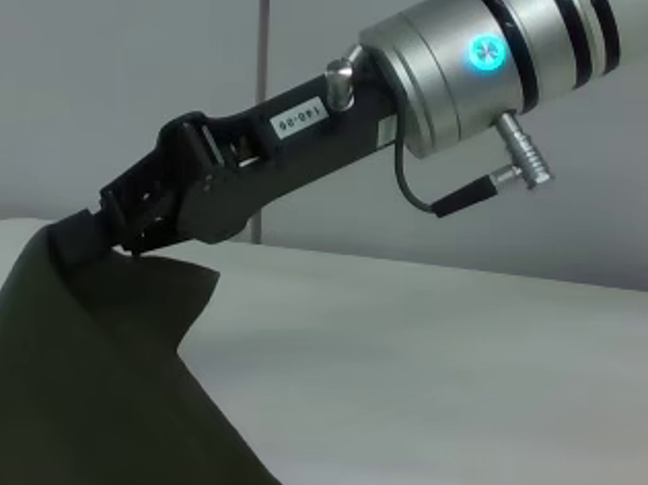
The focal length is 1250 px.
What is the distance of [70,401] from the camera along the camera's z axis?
495mm

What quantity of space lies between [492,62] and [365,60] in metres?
0.049

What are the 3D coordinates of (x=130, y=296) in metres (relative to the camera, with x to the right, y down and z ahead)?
(-0.085, 0.025, 0.552)

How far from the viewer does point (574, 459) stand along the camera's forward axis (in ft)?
1.827

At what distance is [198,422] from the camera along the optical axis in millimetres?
504

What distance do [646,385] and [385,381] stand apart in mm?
125

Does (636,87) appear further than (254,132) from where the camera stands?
Yes

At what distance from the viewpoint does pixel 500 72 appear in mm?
478

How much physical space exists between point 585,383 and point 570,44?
0.212 meters

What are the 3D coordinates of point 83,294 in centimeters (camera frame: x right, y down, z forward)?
(-10.5, 2.3, 54.1)

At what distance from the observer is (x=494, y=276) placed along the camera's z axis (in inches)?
30.24

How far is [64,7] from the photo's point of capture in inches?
31.03

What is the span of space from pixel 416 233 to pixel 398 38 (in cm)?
31.7

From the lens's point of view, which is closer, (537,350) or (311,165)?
(311,165)

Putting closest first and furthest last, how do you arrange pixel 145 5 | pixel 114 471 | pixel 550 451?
pixel 114 471 < pixel 550 451 < pixel 145 5

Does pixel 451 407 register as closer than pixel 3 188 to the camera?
Yes

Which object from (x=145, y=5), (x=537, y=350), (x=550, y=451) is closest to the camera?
(x=550, y=451)

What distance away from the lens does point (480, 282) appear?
29.73 inches

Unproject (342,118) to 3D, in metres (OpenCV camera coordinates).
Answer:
(0.007, -0.049, 0.492)

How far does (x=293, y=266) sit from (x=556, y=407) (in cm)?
21.5

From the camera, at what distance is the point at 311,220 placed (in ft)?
2.629

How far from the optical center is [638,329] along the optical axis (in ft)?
2.298

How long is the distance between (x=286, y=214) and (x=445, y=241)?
0.328ft
